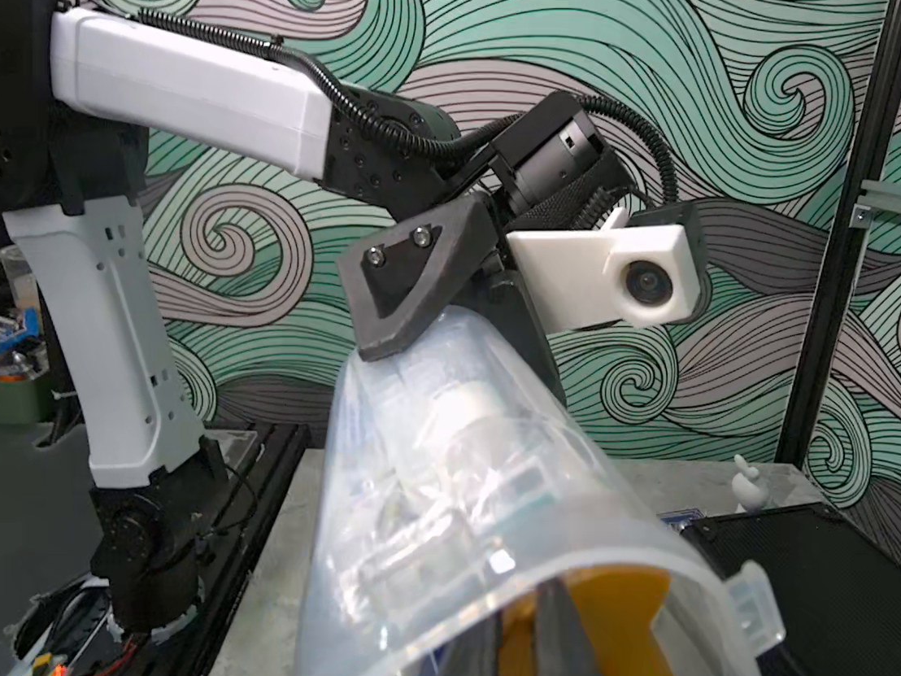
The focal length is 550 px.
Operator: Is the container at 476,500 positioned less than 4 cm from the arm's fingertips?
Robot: yes
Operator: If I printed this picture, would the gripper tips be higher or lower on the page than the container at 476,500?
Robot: lower
